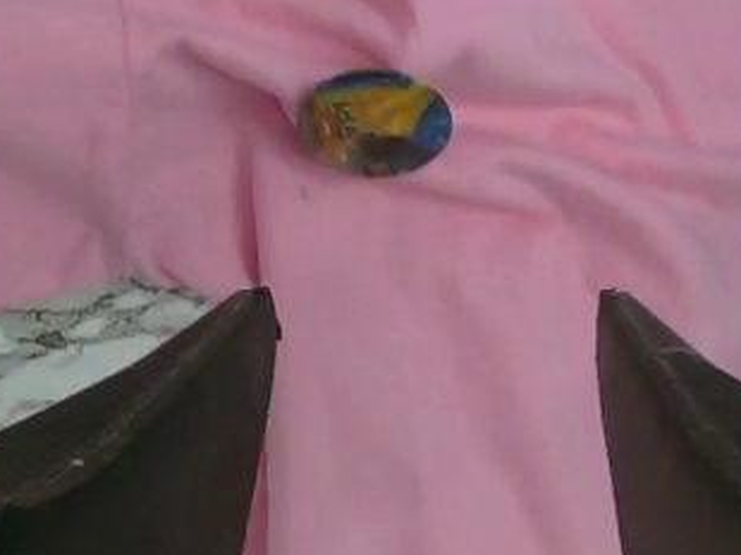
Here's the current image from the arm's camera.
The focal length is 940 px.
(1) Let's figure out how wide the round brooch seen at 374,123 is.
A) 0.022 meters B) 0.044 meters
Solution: B
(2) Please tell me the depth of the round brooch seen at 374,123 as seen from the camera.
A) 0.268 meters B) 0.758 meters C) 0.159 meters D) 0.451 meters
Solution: A
